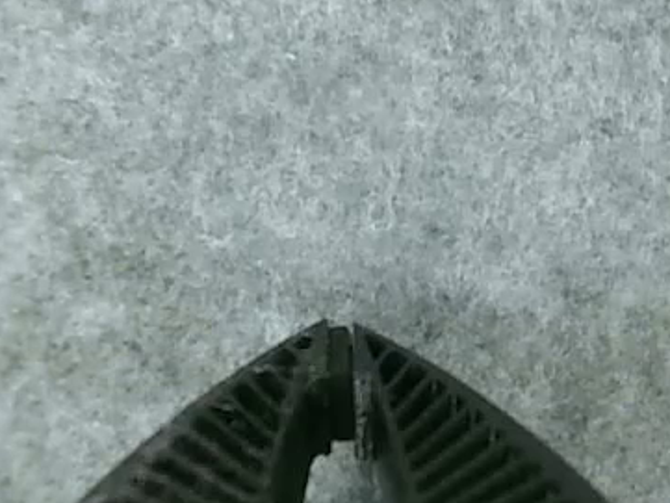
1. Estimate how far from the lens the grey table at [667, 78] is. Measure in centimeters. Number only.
14.6
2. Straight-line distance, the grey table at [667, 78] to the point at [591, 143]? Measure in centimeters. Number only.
1.8
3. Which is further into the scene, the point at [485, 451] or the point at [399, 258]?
point at [399, 258]
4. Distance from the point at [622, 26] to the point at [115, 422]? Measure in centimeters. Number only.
11.2
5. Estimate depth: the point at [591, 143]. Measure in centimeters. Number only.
14.6
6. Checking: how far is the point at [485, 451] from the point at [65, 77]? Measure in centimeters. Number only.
9.5
